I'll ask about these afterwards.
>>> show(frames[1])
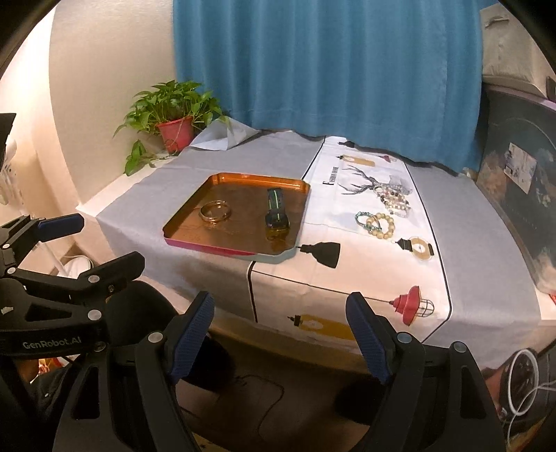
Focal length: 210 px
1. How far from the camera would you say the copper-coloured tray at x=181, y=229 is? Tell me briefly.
Around 15.2 in.
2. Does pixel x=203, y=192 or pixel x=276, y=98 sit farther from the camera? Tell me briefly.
Pixel x=276, y=98 is the farther one.
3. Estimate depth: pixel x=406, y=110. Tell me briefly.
21.2 in, roughly.
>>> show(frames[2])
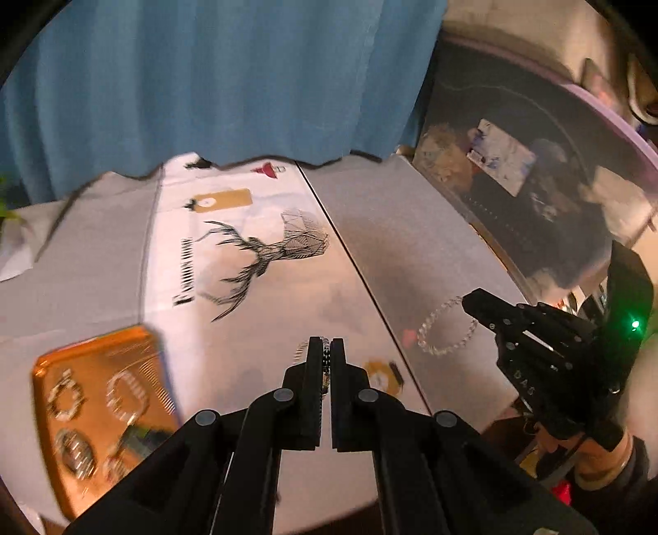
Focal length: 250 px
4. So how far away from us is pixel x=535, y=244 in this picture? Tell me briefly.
15.1 in from the camera.
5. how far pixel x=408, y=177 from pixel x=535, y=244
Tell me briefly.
About 14.5 in, straight-line.
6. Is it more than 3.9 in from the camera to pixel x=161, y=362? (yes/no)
yes
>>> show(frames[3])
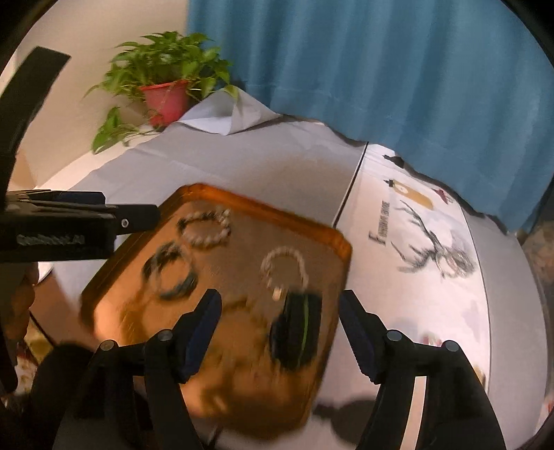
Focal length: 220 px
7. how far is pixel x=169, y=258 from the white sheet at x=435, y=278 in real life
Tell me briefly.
Roughly 14.2 in in a straight line.
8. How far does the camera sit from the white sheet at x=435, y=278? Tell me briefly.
I'd say 9.7 in.
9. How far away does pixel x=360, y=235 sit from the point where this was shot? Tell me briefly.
11.4 in.
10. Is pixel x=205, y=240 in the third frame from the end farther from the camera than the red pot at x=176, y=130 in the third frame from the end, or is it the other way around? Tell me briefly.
I think the red pot at x=176, y=130 in the third frame from the end.
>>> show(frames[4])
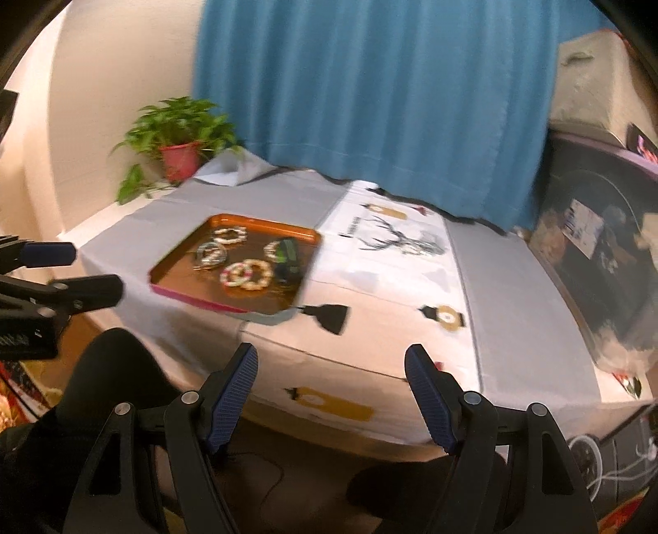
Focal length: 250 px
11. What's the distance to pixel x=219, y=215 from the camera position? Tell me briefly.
Roughly 19.9 in from the viewpoint.
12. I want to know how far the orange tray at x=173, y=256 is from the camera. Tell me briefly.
Its depth is about 15.2 in.
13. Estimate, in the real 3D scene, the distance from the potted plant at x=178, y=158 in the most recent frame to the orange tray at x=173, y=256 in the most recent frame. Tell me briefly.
It's about 17.6 in.
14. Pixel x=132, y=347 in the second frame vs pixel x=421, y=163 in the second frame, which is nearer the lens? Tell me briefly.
Pixel x=132, y=347 in the second frame, I think.
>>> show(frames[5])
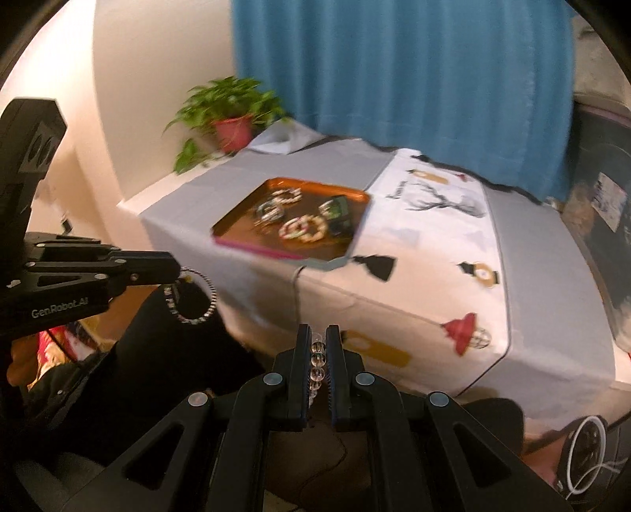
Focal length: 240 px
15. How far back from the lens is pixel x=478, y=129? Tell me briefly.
Somewhere near 20.9 in.
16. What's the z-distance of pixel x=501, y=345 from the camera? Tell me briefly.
Pixel x=501, y=345 sits about 9.6 in away.
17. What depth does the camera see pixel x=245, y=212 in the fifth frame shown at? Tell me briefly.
Around 18.9 in.
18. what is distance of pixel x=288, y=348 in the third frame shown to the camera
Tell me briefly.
5.2 in, roughly.
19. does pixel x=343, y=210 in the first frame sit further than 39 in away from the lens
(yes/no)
no
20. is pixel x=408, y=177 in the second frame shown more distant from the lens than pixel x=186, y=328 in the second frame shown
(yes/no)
yes
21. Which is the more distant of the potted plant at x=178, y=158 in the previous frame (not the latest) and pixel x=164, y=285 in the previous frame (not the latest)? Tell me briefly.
That would be the potted plant at x=178, y=158 in the previous frame (not the latest).
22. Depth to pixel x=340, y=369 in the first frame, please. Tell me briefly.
I'd say 22.8 in.
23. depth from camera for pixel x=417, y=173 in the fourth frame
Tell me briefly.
Roughly 27.3 in from the viewpoint.
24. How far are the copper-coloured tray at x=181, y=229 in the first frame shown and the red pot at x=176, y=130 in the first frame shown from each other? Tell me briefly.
Roughly 19.4 in in a straight line.
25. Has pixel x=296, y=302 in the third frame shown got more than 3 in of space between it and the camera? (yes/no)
yes
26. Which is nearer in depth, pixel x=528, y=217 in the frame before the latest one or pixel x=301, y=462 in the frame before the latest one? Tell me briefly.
Closer: pixel x=301, y=462 in the frame before the latest one
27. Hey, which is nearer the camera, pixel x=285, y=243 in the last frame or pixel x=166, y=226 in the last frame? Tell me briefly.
I'd say pixel x=285, y=243 in the last frame.
